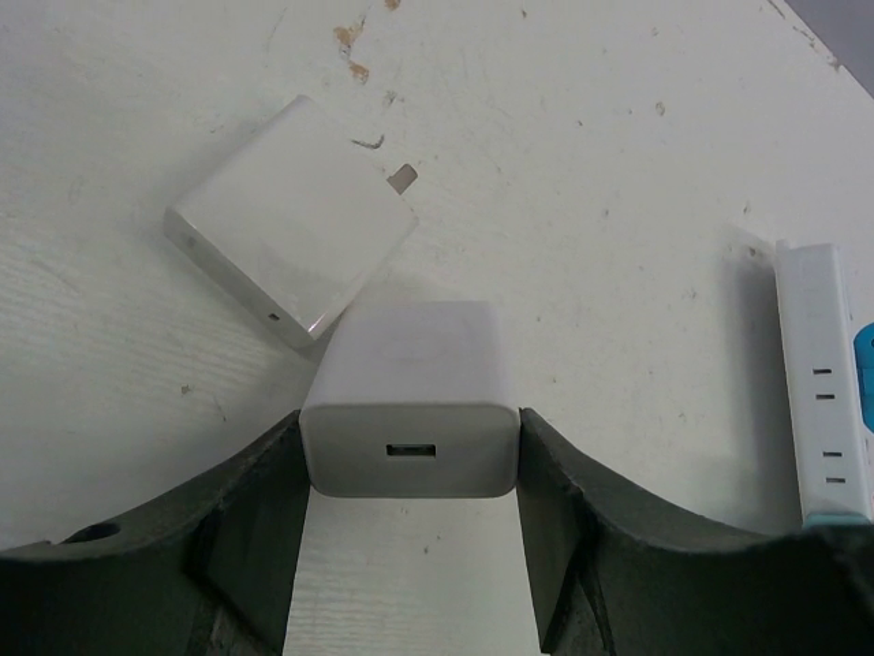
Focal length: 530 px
Is the white cube plug at pixel (295, 219) lost if only the left half of the frame is kept?
=> no
Would the NumPy slice img[:, img.shape[1] // 2:] include the white cube plug at pixel (295, 219)?
=> no
